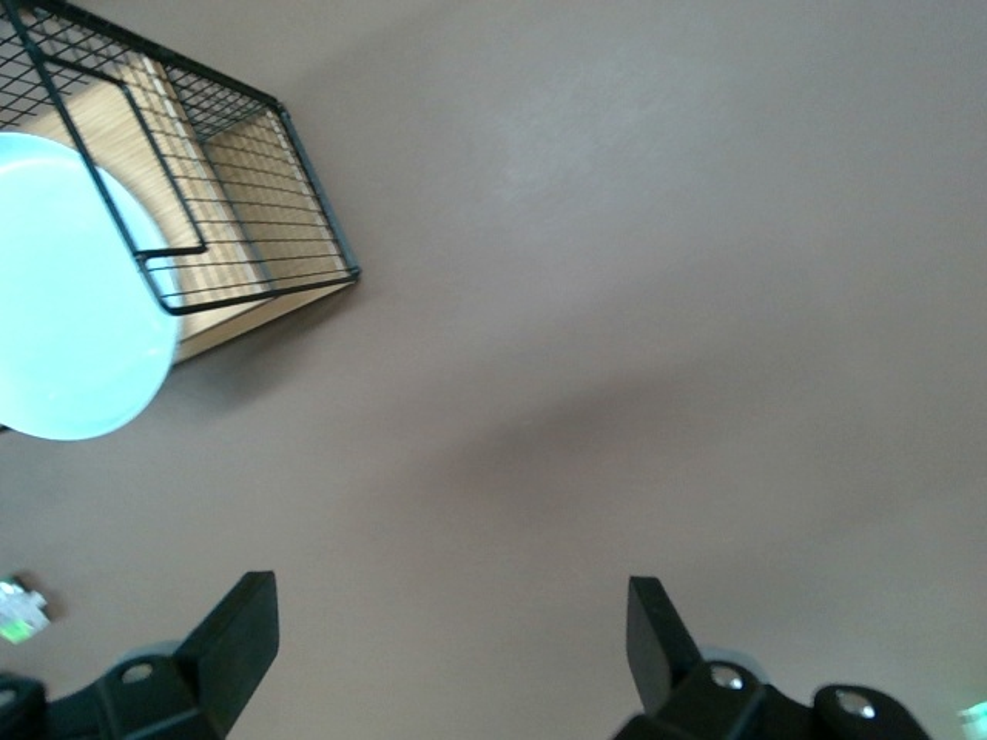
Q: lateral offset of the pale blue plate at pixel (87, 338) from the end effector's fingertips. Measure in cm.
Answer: left 25.1 cm
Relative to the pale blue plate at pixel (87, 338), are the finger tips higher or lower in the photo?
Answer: lower
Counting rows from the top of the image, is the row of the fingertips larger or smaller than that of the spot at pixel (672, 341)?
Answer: larger
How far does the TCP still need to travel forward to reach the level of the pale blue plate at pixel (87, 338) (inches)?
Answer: 9.0 in
